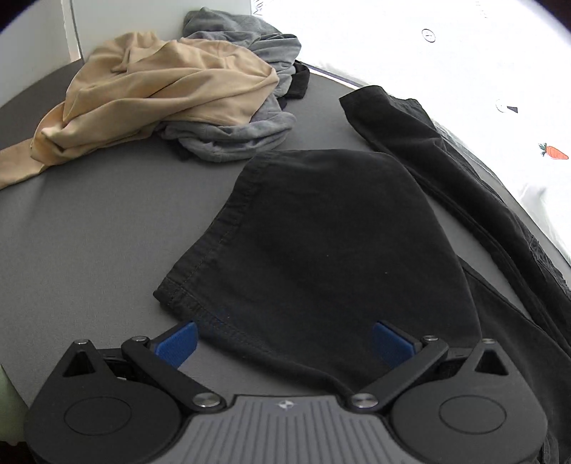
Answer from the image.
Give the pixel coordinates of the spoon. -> not in the image
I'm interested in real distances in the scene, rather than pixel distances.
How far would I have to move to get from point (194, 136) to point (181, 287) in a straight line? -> roughly 18.7 cm
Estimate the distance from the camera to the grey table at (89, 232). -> roughly 22.6 cm
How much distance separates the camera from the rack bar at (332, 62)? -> not in view
